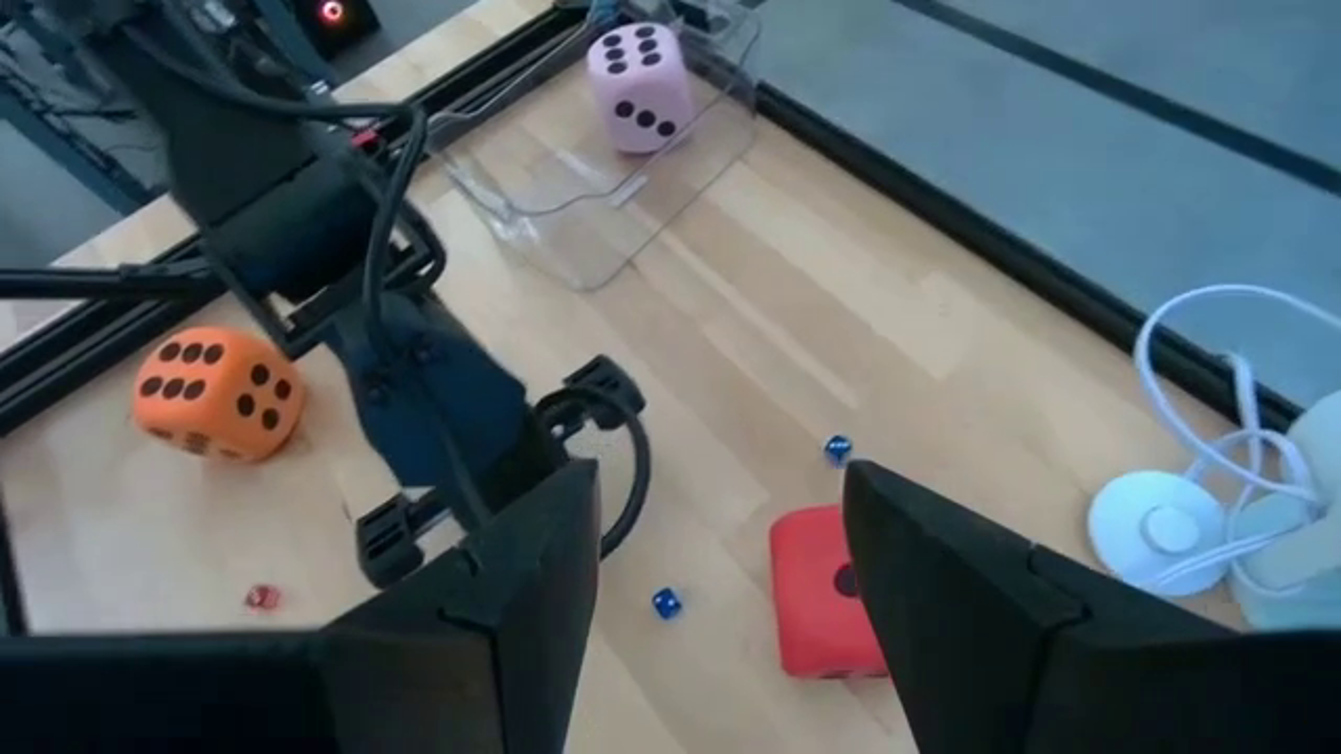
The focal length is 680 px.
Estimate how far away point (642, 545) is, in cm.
44.7
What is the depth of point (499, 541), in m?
0.08
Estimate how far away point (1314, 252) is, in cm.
139.8
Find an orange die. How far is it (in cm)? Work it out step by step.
Position in the image: (221, 394)
Opposite edges: (192, 452), (246, 334)
Apparent size = sqrt((246 - 192)^2 + (452 - 334)^2) = 130 px
Real size: about 9.5 cm
Depth = focal length * real size / apparent size = 680 * 9.5 / 130 = 49.7 cm
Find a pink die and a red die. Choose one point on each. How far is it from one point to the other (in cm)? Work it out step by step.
Pink die: at (635, 61), depth: about 56.7 cm
Red die: at (826, 637), depth: about 33.0 cm
Difference in the image plane: about 40.3 cm
Depth difference = 56.7 - 33.0 = 23.7 cm
Straight-line distance = sqrt(difference in the image plane^2 + depth difference^2) = sqrt(40.3^2 + 23.7^2) = 46.8 cm
